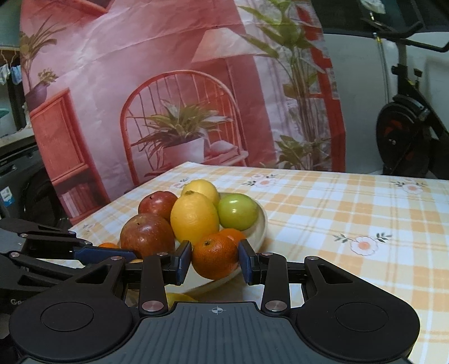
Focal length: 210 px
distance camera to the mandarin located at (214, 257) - 13.2 cm
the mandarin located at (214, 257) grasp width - 3.2 cm
